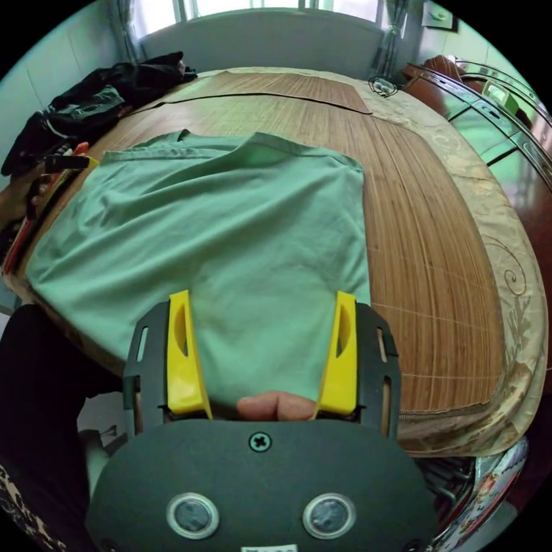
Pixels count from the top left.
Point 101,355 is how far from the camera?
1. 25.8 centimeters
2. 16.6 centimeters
2. 16.6 centimeters
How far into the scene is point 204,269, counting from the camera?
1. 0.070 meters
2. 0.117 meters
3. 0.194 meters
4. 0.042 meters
3. 0.194 meters
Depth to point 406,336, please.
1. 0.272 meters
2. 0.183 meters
2. 0.183 meters
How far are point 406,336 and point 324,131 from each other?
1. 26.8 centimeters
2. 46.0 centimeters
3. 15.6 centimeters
2. 46.0 centimeters
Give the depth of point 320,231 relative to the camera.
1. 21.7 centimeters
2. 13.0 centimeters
1. 21.7 centimeters
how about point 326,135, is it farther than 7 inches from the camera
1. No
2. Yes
2. Yes
